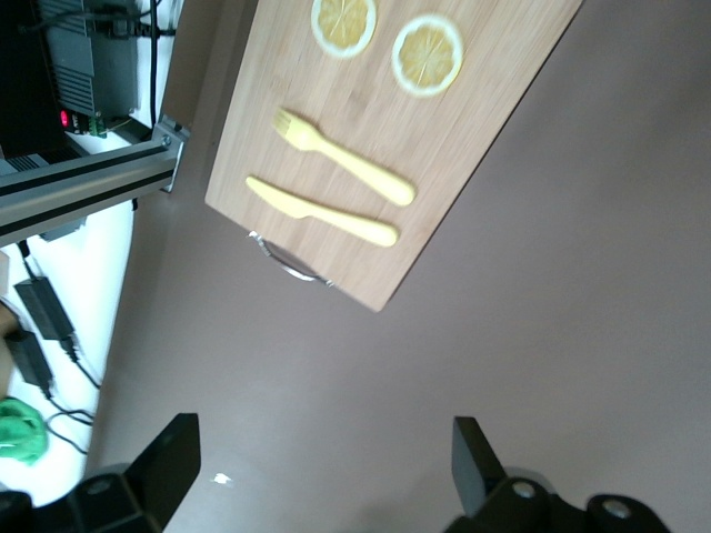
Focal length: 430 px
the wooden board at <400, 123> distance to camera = 15.3in
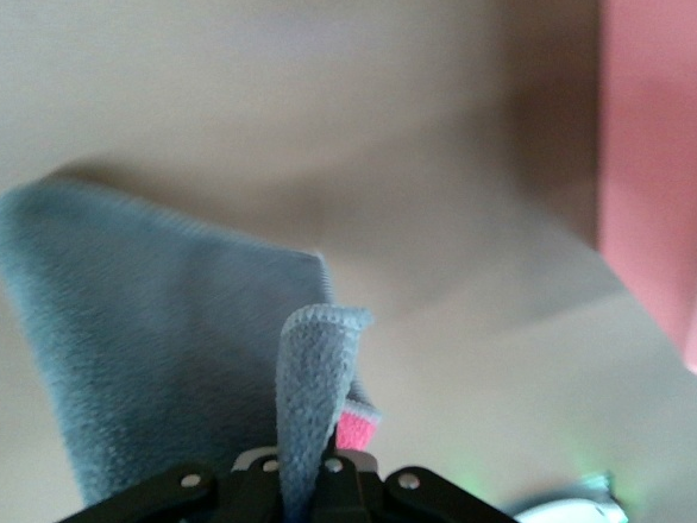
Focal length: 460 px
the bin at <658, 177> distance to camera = 9.1in
